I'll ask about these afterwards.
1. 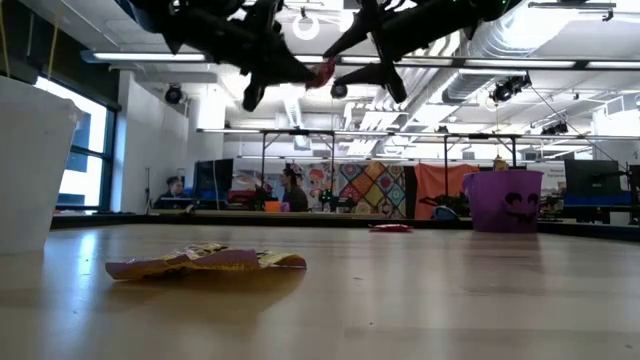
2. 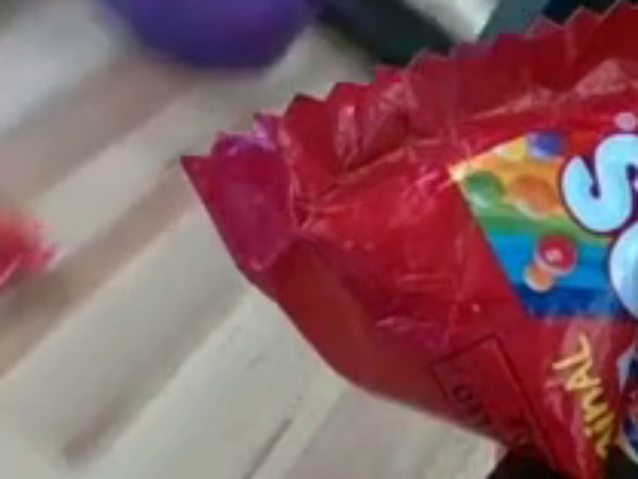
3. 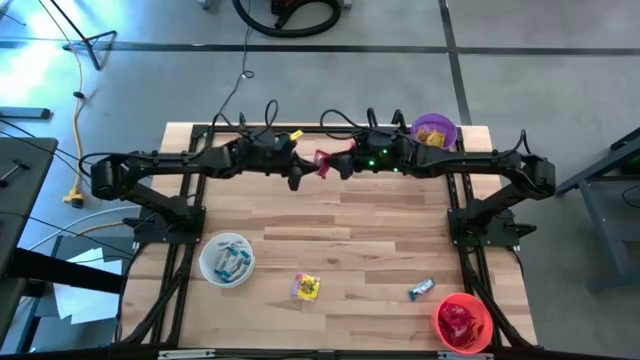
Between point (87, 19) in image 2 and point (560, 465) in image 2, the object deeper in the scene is point (87, 19) in image 2.
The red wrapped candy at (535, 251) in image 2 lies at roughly 9.8 centimeters from the camera.
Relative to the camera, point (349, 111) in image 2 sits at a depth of 11.5 centimeters.
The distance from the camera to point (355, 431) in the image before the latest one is 40.4 centimeters.
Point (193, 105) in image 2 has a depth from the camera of 50.3 centimeters.
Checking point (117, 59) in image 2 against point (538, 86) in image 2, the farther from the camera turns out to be point (117, 59) in image 2.
